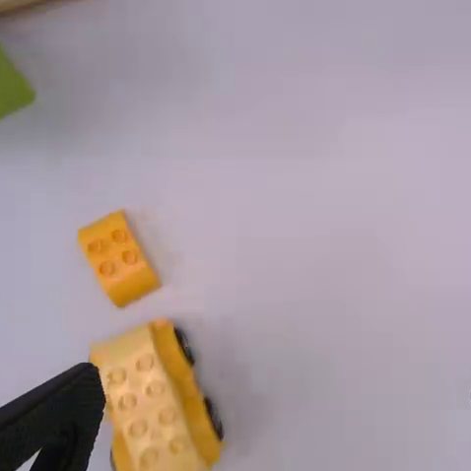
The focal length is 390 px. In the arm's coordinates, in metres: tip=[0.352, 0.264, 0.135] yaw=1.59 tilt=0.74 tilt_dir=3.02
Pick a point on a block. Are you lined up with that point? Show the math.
Block: at (123, 271)
Spot straight below the gripper: (256, 364)
Offset right in the picture ≈ -0.084 m
Offset up in the picture ≈ 0.057 m
Picture right, in the arm's axes = (cos(yaw), sin(yaw)) = (cos(1.59), sin(1.59)) = (-0.019, 1.000)
Picture up, in the arm's axes = (-sin(yaw), cos(yaw)) = (-1.000, -0.019)
Move = offset right * picture right + offset up * picture up = -0.084 * (-0.019, 1.000) + 0.057 * (-1.000, -0.019) = (-0.055, -0.085) m
New position = tip + move = (0.352, 0.264) + (-0.055, -0.085) = (0.297, 0.179) m
Distance to move = sqrt((-0.055)^2 + (-0.085)^2) = 0.101 m
Lined up (within 0.02 m)? 0.101 >= 0.02, so no
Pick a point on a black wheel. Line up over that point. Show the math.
Black wheel: at (214, 414)
Spot straight below the gripper: (256, 364)
Offset right in the picture ≈ -0.026 m
Offset up in the picture ≈ -0.028 m
Picture right, in the arm's axes = (cos(yaw), sin(yaw)) = (cos(1.59), sin(1.59)) = (-0.019, 1.000)
Picture up, in the arm's axes = (-sin(yaw), cos(yaw)) = (-1.000, -0.019)
Move = offset right * picture right + offset up * picture up = -0.026 * (-0.019, 1.000) + (-0.028) * (-1.000, -0.019) = (0.028, -0.025) m
New position = tip + move = (0.352, 0.264) + (0.028, -0.025) = (0.380, 0.239) m
Distance to move = sqrt(0.028^2 + (-0.025)^2) = 0.038 m
Already lined up (within 0.02 m)? 0.038 >= 0.02, so no
